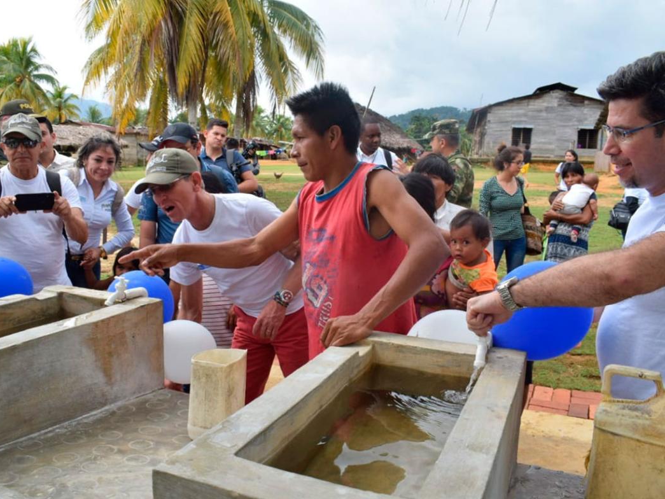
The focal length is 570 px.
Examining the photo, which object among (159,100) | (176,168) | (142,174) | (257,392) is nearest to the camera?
(176,168)

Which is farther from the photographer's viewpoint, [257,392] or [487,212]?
[487,212]

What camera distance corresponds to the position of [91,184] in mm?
4401

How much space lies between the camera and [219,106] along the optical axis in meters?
17.7

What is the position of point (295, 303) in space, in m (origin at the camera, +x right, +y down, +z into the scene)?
(-0.19, 0.29, 2.99)

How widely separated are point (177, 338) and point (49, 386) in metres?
0.65

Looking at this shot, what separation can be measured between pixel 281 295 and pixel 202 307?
82cm

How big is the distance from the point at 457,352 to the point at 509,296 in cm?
34

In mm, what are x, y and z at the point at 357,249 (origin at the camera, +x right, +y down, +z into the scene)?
(99, -1, 2204)

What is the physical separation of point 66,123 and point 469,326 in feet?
141

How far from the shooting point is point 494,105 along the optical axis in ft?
122

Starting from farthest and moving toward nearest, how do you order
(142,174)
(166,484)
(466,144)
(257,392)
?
(466,144)
(142,174)
(257,392)
(166,484)

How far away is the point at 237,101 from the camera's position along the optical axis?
56.6 ft

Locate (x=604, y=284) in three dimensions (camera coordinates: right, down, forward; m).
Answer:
(0.68, 0.09, 1.42)

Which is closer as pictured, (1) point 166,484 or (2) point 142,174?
(1) point 166,484

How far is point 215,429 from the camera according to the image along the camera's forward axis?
1298mm

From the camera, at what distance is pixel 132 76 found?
49.6 feet

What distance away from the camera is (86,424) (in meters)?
2.16

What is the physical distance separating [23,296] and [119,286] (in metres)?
0.55

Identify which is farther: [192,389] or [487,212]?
[487,212]

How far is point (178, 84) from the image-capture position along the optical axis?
15.0 meters

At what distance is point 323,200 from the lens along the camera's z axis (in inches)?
91.7

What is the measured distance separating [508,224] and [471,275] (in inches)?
102
